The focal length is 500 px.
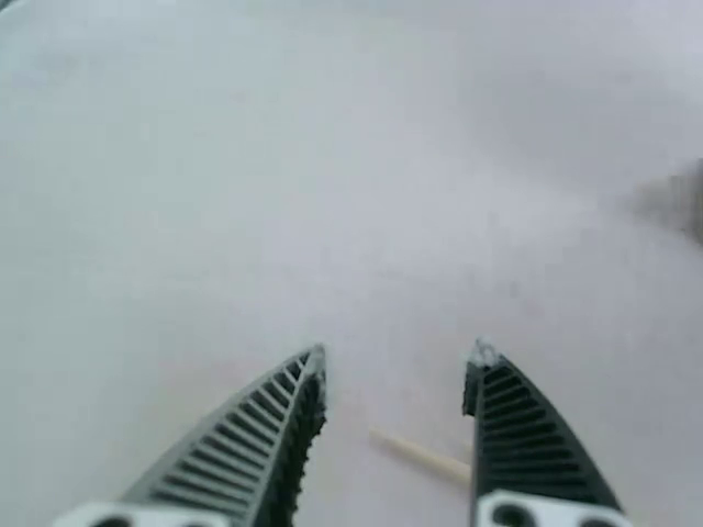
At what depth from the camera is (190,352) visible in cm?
22.5

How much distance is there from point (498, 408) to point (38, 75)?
1.256ft

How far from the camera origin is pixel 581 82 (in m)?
0.256

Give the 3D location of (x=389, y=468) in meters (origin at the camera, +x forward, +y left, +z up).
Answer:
(0.187, -0.018, -0.079)

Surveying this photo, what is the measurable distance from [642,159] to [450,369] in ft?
0.435

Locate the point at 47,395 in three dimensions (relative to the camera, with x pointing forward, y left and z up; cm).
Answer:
(22.9, 13.4, -6.3)

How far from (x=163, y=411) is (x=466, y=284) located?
0.141 m

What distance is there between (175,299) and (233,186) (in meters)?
0.068

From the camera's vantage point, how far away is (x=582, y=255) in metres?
0.213

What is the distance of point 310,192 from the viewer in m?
0.255

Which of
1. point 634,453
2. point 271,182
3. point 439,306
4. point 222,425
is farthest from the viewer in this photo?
point 271,182

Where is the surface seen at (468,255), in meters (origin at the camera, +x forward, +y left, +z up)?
(0.222, -0.057, 0.001)

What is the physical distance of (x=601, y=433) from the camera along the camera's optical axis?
180 millimetres

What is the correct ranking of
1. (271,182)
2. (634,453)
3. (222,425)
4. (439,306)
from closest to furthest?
(222,425) < (634,453) < (439,306) < (271,182)

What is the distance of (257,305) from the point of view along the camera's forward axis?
230 millimetres

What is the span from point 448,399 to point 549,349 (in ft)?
0.145

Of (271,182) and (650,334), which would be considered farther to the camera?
(271,182)

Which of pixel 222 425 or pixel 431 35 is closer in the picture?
pixel 222 425

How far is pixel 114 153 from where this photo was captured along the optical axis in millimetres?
296

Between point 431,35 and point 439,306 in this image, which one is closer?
point 439,306

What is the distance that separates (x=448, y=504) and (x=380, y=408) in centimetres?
4.1

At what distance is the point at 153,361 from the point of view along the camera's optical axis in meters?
0.227

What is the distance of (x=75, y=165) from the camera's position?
0.298 m
